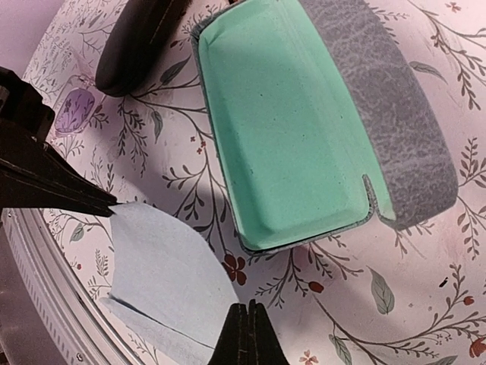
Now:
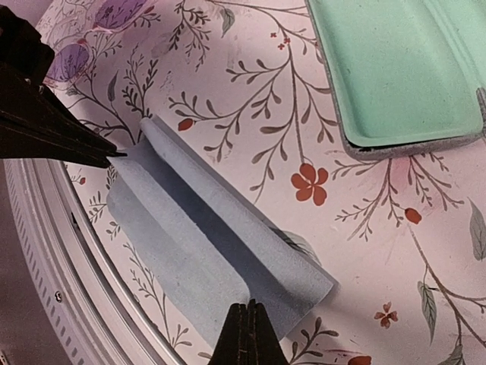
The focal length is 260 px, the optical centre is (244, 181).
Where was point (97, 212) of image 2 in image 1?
[95, 292]
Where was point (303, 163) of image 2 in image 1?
[226, 254]
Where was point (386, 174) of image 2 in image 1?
[289, 257]
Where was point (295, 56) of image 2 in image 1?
[210, 160]
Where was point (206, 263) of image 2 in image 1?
[176, 328]
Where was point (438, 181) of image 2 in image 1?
[336, 256]
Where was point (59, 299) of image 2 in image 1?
[81, 359]
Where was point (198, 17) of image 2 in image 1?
[136, 121]
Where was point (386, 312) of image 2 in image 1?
[307, 357]
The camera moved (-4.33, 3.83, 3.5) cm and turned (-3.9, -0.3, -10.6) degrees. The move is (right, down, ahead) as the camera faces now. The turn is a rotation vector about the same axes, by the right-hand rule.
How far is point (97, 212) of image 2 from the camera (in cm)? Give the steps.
In image 1: (95, 292)
Lens distortion: too large to triangulate
Estimated depth ≈ 16.4 cm
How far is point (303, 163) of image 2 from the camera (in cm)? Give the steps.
In image 1: (226, 254)
Lens distortion: small
Without the rotation = (226, 254) rotated by (3.9, 0.3, 10.6) degrees = (216, 231)
Disparity in x = 216 - 303 = -87 px
Pixels from centre = 216 - 244 = -28 px
Depth = (focal length * move right - pixels from centre * move ahead) / disparity = (260 * (-4.33) - (-28) * 3.5) / (-87) = (-1125.8 - (-98)) / (-87) = -1027.8 / (-87) = 11.8 cm
